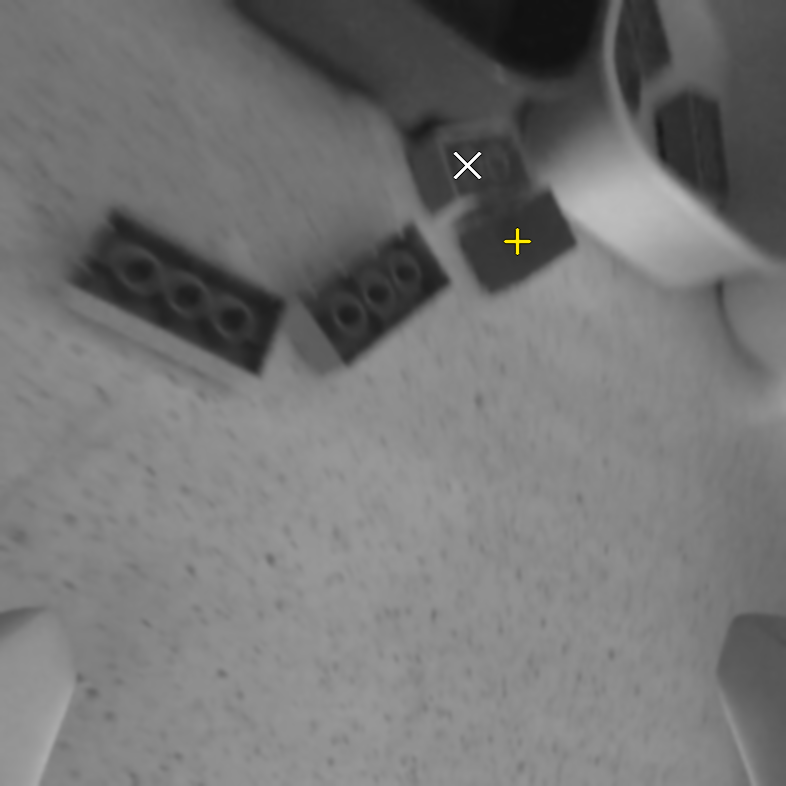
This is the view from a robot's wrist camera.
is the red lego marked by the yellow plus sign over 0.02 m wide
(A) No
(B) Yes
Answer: B
